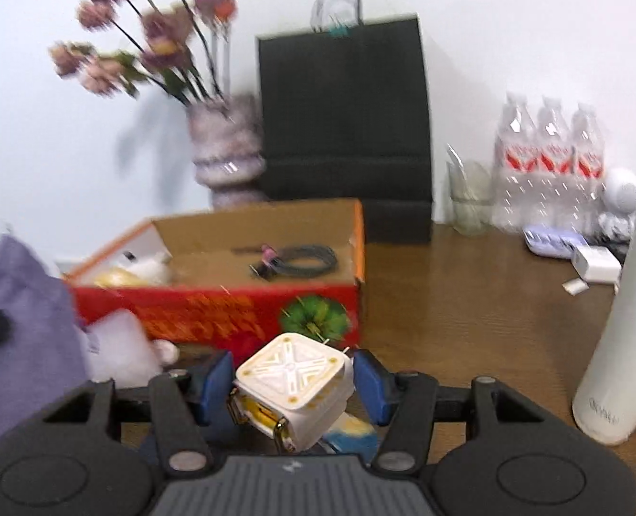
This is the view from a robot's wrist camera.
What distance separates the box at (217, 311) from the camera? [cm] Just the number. 30.0
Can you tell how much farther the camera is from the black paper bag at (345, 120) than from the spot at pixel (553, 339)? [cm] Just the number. 19.3
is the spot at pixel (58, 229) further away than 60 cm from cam Yes.
